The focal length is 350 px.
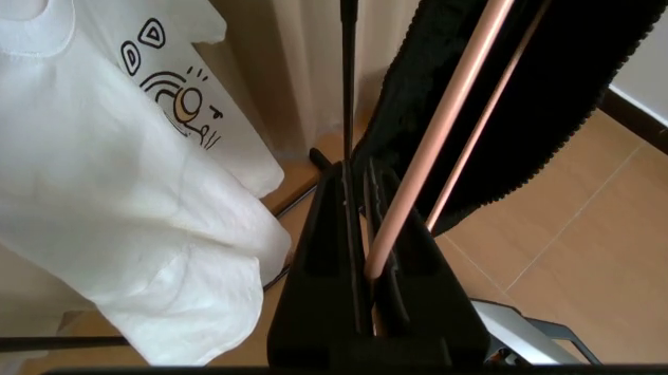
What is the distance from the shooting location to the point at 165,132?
32.4 cm

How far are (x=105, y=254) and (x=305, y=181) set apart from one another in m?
1.044

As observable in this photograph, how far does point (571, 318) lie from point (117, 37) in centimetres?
132.0

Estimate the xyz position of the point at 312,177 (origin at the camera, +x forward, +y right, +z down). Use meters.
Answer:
(1.258, -0.079, -0.035)

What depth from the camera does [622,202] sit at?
120.7 centimetres

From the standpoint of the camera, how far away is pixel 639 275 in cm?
110.5

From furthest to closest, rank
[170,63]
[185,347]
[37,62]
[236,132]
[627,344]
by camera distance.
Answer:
[627,344]
[236,132]
[170,63]
[185,347]
[37,62]

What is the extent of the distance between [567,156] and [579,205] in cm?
19.5

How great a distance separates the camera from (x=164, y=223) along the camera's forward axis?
12.11 inches

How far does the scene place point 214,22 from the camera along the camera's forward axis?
21.78 inches

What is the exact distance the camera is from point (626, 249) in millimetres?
1140

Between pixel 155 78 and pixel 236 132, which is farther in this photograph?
pixel 236 132

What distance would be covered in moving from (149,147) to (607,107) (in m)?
1.583

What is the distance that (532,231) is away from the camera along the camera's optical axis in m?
1.183

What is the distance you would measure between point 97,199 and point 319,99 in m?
0.884

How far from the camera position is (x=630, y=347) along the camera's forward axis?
3.352ft

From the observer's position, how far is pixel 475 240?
46.51 inches

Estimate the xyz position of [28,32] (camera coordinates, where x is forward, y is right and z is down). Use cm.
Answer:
(20.4, -18.3, -9.3)

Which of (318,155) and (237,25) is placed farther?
(318,155)

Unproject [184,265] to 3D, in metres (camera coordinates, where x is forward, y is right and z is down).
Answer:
(0.282, -0.123, 0.064)

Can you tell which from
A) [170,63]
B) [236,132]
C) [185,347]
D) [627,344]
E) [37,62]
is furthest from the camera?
[627,344]

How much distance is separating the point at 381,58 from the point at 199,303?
3.035ft
